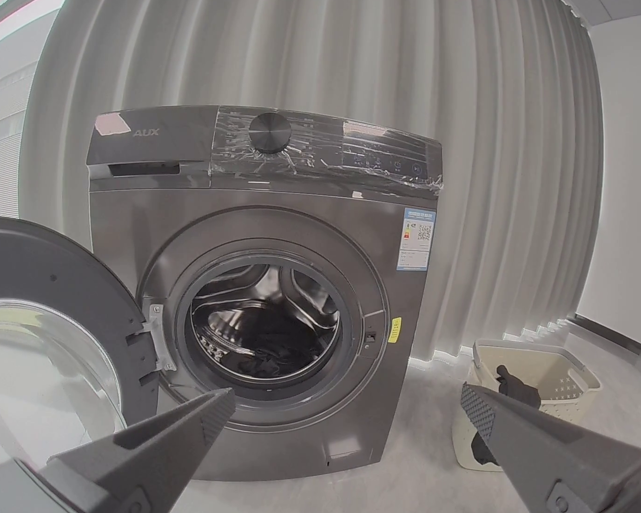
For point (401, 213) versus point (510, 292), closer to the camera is point (401, 213).
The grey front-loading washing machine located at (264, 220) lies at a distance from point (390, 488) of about 738 mm.
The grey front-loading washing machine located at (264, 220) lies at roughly 357 mm from the camera.
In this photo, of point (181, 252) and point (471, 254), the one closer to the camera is point (181, 252).
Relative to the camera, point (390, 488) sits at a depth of 467 mm.
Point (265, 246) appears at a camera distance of 370 mm.
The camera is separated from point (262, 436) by 444 mm.
